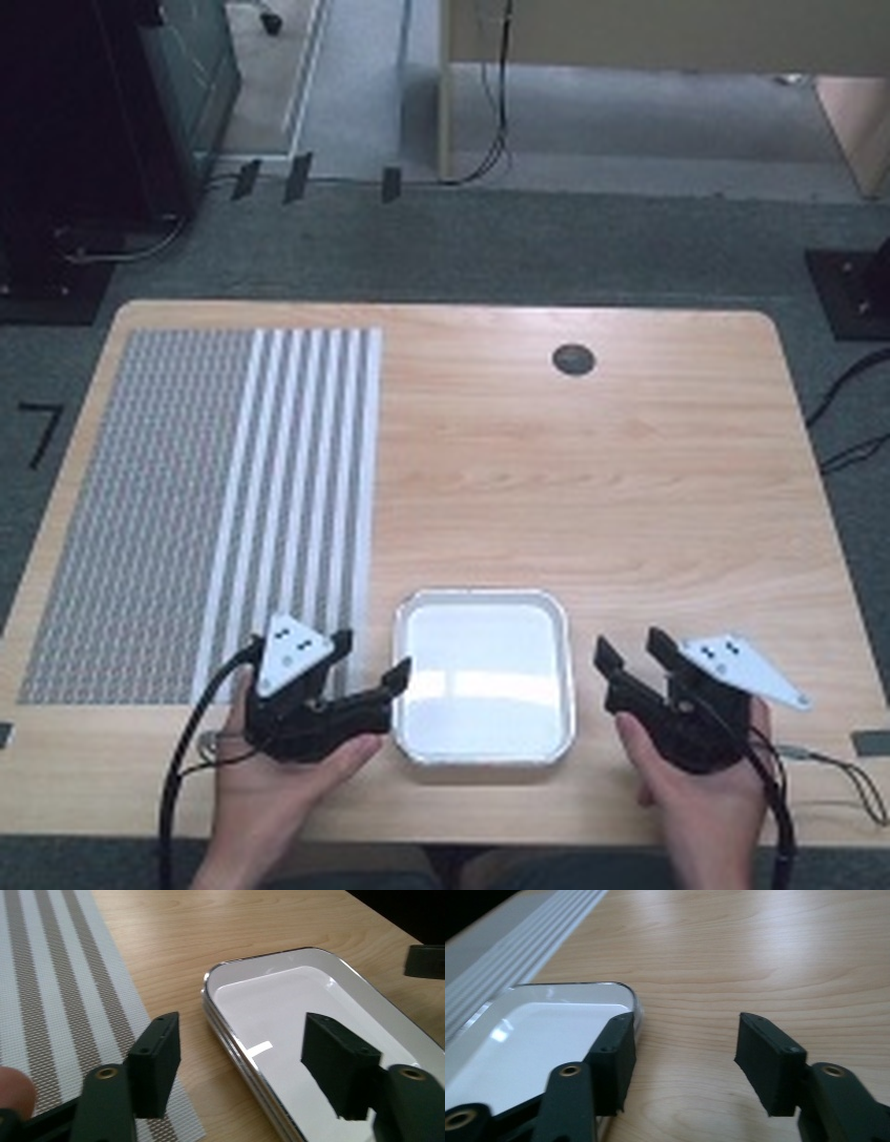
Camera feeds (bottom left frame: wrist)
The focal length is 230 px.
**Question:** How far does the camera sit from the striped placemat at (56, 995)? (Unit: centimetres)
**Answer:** Looks like 15.6cm.

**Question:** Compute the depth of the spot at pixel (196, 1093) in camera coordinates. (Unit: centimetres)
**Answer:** Depth: 13.8cm.

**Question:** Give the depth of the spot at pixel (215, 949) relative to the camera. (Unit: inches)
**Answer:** It's 9.1in away.

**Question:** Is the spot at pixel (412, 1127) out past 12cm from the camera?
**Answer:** No

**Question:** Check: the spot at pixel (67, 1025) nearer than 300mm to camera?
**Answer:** Yes

